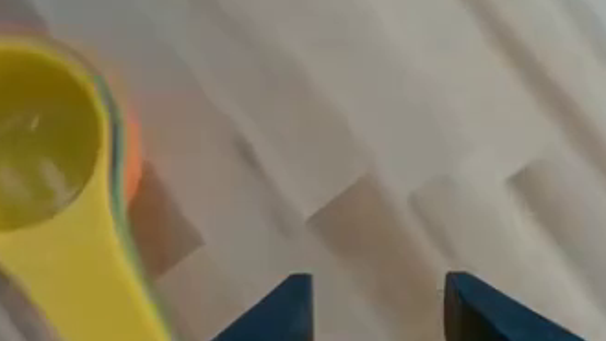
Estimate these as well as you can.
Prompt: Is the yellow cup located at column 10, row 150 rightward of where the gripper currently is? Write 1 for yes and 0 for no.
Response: 0

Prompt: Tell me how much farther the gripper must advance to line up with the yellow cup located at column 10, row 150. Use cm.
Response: About 13.9 cm.

